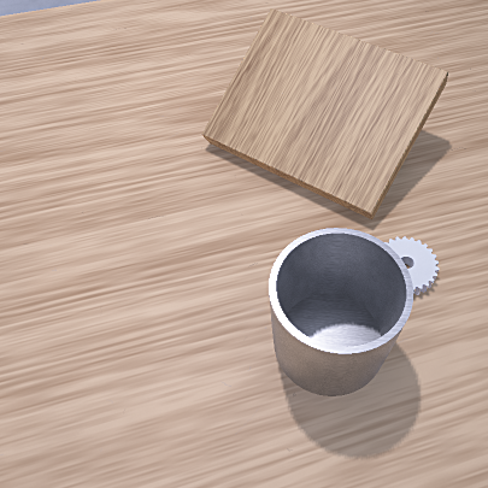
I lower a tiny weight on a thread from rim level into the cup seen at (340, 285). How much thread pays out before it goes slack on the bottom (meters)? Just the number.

0.066

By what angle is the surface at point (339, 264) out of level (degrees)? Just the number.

89

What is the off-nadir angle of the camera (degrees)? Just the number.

35

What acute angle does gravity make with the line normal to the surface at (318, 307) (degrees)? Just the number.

0

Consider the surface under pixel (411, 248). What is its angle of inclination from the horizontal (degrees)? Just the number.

0

